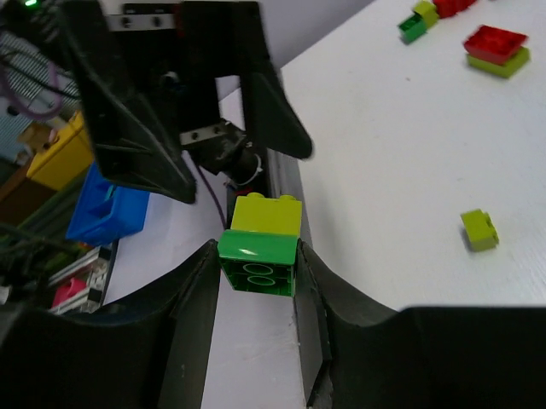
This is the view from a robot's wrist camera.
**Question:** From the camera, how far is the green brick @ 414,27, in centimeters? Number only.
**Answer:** 52

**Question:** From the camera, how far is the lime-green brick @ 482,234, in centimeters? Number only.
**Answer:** 32

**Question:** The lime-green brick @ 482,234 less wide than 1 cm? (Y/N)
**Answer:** N

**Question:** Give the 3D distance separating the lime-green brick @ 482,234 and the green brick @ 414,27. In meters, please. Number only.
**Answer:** 0.37

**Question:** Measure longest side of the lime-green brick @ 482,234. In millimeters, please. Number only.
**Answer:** 40

